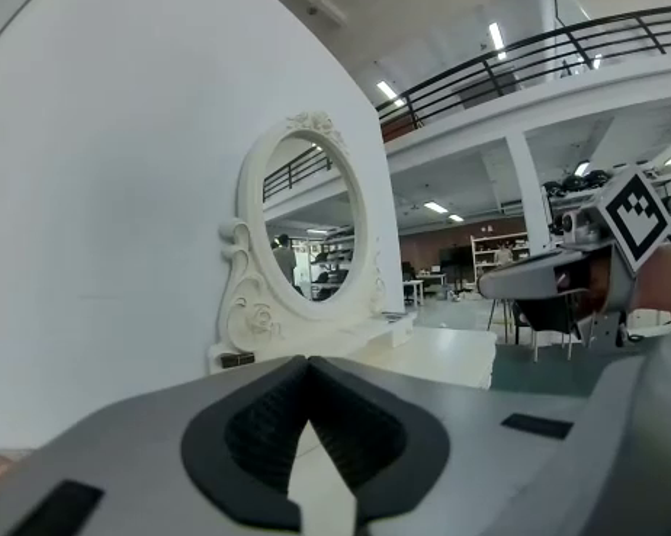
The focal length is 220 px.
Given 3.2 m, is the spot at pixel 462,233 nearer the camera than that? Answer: No.
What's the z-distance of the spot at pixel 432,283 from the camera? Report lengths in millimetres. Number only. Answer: 6608
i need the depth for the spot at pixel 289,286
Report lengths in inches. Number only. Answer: 22.2
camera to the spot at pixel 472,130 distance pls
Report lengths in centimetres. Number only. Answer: 235.4
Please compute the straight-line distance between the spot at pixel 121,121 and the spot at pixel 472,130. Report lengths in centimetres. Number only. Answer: 344.0
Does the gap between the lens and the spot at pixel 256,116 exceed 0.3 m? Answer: Yes.
